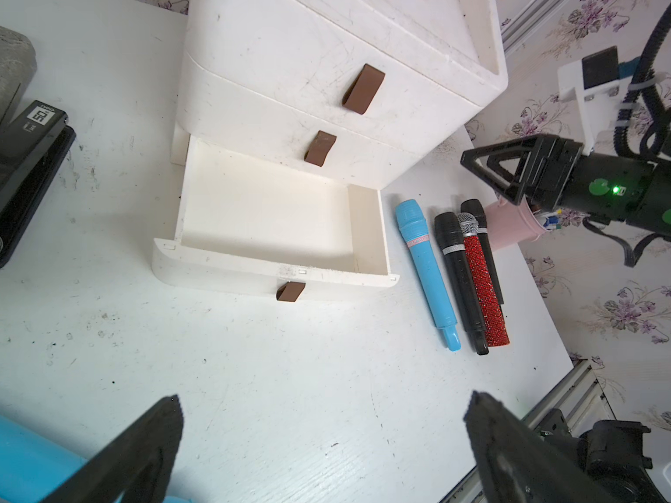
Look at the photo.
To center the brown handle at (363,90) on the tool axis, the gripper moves 3 centimetres right and 8 centimetres up.
